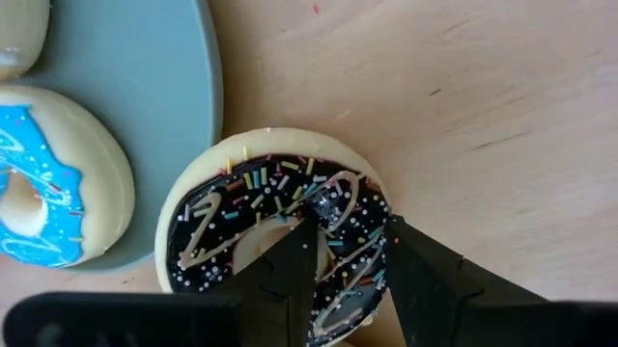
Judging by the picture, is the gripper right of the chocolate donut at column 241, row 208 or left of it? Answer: right
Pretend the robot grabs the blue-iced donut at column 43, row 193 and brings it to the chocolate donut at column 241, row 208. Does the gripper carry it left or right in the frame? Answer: right
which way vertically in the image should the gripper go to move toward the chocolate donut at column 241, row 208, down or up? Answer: up
